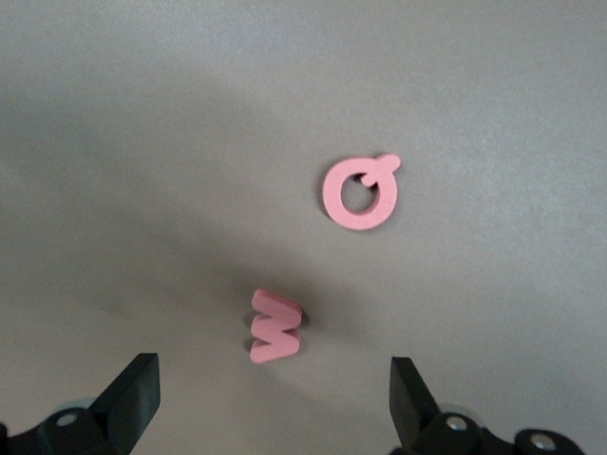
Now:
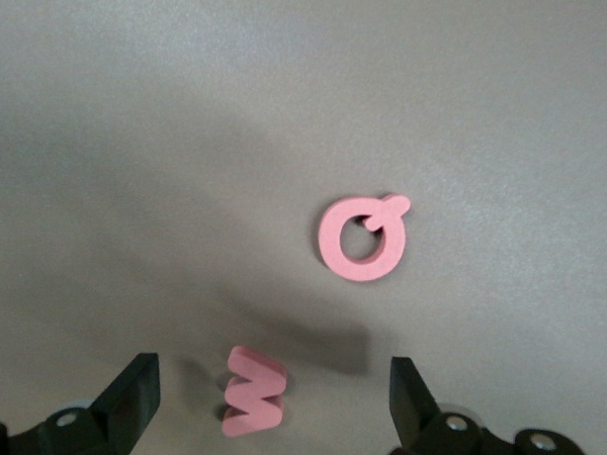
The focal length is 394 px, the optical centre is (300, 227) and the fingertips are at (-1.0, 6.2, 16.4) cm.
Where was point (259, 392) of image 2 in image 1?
[279, 326]
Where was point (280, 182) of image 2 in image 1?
[287, 148]
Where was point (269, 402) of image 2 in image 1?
[288, 334]
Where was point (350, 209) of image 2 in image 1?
[348, 169]
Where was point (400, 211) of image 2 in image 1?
[391, 168]
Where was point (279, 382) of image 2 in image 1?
[295, 317]
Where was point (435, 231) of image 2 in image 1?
[424, 183]
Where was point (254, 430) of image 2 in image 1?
[277, 357]
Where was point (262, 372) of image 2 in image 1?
[281, 310]
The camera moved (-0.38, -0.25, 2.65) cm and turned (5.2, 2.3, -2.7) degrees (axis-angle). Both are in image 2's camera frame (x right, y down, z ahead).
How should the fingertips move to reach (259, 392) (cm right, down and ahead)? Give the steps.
In image 1: (279, 326)
Lens distortion: small
Without the rotation = (279, 326) rotated by (-5.2, -2.3, 2.7) degrees = (257, 364)
Shift in y = 364 - 392 = -28 px
Pixels from centre = 364 - 227 = 137 px
Depth = (focal length * move down - pixels from centre * move ahead) / shift = (394 * (-0.25) - 137 * 2.65) / (-28) = (-98.5 - 363.05) / (-28) = -461.55 / (-28) = 16.5 cm
Right of the camera = (x - centre x) * depth / focal length = (259 - 300) * 16.5 / 394 = -1.7 cm
Down from the camera = (y - centre y) * depth / focal length = (392 - 227) * 16.5 / 394 = 6.9 cm
Offset = (right, down, depth) - fingertips = (-1.7, 6.9, 16.5) - (-1.0, 6.2, 16.4) = (-0.7, 0.7, 0.1) cm
If I closed now, would that point be between the fingertips? yes
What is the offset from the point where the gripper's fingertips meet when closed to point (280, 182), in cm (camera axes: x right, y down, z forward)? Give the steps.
In image 1: (287, 148)
Lens distortion: small
Without the rotation = (287, 148) rotated by (-5.2, -2.3, 2.7) degrees = (274, 184)
Shift in x = 274 - 280 = -6 px, too small to triangulate
Depth ≈ 15.2 cm
Right of the camera = (x - centre x) * depth / focal length = (280 - 300) * 15.2 / 394 = -0.8 cm
Down from the camera = (y - centre y) * depth / focal length = (182 - 227) * 15.2 / 394 = -1.7 cm
Offset = (right, down, depth) - fingertips = (-0.8, -1.7, 15.2) - (-1.0, 6.2, 16.4) = (0.2, -7.9, -1.2) cm
If I closed now, would that point be between the fingertips? no
